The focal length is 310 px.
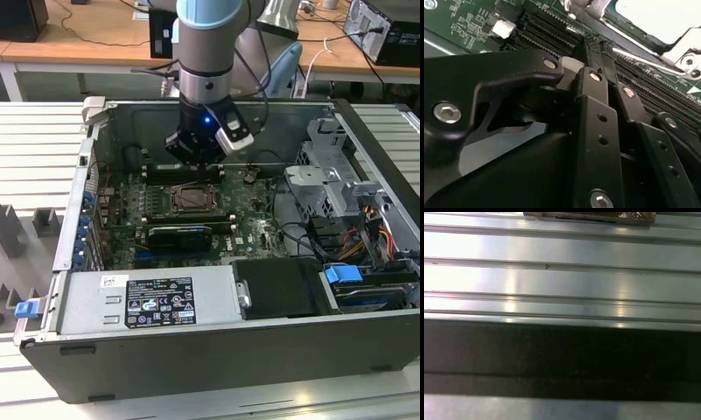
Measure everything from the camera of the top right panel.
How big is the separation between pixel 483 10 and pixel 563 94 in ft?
0.261

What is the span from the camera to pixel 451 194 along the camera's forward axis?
61 millimetres

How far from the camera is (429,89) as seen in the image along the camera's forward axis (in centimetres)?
7.5

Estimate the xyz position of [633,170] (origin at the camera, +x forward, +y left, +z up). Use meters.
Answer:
(0.090, -0.020, -0.019)

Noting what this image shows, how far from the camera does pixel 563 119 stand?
0.106 metres

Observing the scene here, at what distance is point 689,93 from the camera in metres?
0.182

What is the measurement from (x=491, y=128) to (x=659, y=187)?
0.054m

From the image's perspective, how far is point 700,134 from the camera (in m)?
0.193

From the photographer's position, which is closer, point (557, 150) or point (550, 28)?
point (557, 150)

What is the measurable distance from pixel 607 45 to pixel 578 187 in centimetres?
10.4

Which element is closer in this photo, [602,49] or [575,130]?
[575,130]

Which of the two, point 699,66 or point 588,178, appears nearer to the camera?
point 588,178

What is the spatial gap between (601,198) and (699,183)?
1.94 inches

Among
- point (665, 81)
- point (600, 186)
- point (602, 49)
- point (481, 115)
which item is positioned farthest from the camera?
point (665, 81)

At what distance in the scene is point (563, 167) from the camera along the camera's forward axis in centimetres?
7.8

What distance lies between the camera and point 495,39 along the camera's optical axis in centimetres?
15.2

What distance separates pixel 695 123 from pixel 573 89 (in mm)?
114

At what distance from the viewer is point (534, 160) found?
3.02 inches

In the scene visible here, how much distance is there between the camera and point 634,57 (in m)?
0.169

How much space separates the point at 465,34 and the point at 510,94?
8.3 cm

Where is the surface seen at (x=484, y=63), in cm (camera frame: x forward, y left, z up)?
(9.3, 2.4, 1.2)

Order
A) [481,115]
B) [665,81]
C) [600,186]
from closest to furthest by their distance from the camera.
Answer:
1. [600,186]
2. [481,115]
3. [665,81]

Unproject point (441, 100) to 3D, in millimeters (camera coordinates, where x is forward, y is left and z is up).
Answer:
(73, 29, 1)
